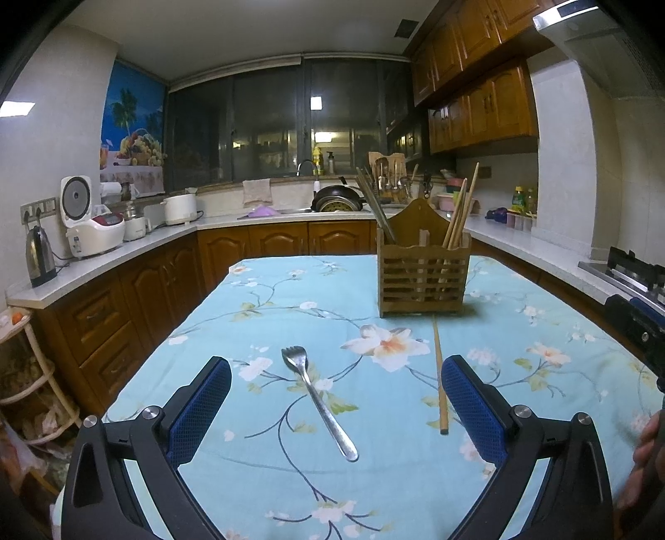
Tell me how far it is between the spot at pixel (x=539, y=158) and the wooden slatted utensil holder at (x=423, y=268). 98.6cm.
Next: the metal fork at (x=318, y=399) or the wooden slatted utensil holder at (x=423, y=268), which is closer to the camera? The metal fork.
What's the z-distance of the floral blue tablecloth at (x=291, y=299) from the camera? 47.2cm.
Estimate depth: the spot at pixel (x=359, y=106). 175.4cm.
The spot at pixel (x=539, y=158) — depth? 74.4cm.
So how far away from us is the spot at pixel (x=245, y=357) in this picture? 30.5cm.
Depth of the spot at pixel (x=248, y=424) from the viewer? 20.5cm.
Distance, the floral blue tablecloth at (x=291, y=299) to the metal fork at (x=318, y=399)? 25.6cm.
